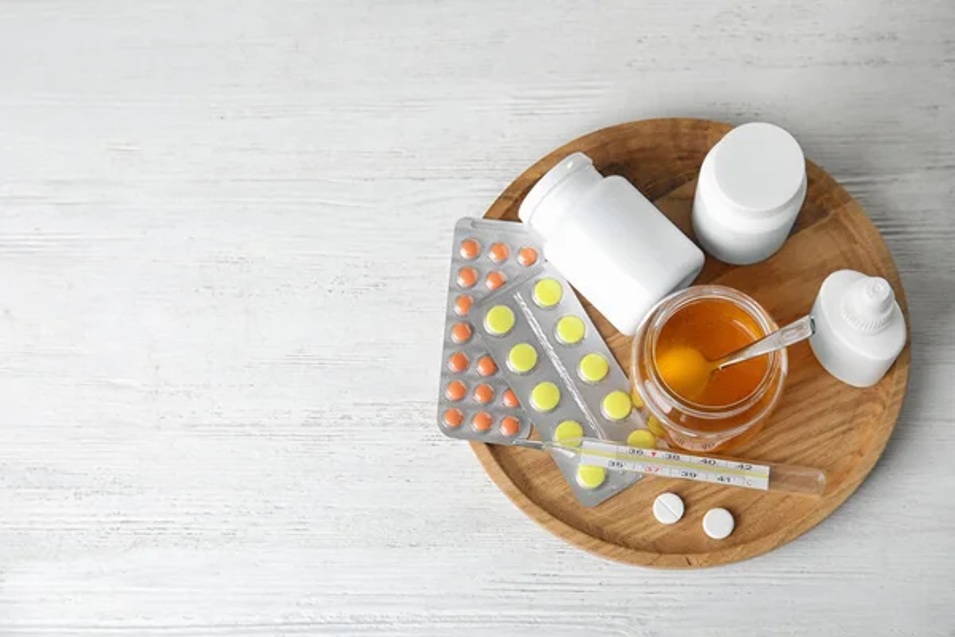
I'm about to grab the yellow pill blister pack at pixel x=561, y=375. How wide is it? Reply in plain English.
The estimated width of the yellow pill blister pack at pixel x=561, y=375 is 0.042 m.
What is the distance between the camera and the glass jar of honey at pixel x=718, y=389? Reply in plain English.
In this image, the depth of the glass jar of honey at pixel x=718, y=389 is roughly 0.662 m.
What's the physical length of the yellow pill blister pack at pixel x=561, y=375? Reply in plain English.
Tip to tip, the yellow pill blister pack at pixel x=561, y=375 measures about 0.096 m.
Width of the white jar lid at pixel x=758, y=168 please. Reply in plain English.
The breadth of the white jar lid at pixel x=758, y=168 is about 0.036 m.
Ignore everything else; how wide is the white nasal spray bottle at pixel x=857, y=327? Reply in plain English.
To fit around the white nasal spray bottle at pixel x=857, y=327, the fingers should spread 0.037 m.
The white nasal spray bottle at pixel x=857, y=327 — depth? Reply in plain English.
The z-distance from the camera to the white nasal spray bottle at pixel x=857, y=327 is 0.650 m.
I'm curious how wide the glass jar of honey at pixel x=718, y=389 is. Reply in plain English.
The glass jar of honey at pixel x=718, y=389 measures 0.062 m across.
